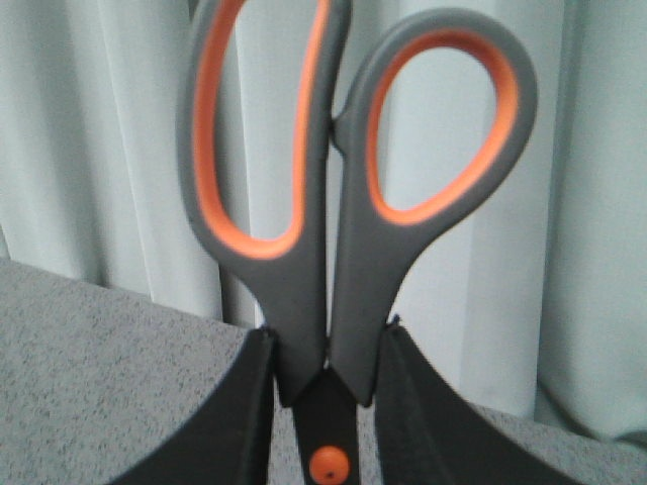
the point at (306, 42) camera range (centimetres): 34.3
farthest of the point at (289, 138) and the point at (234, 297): point at (234, 297)
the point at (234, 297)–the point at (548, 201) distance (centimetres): 29.3
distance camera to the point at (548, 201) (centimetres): 33.2
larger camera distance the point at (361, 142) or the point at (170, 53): point at (170, 53)
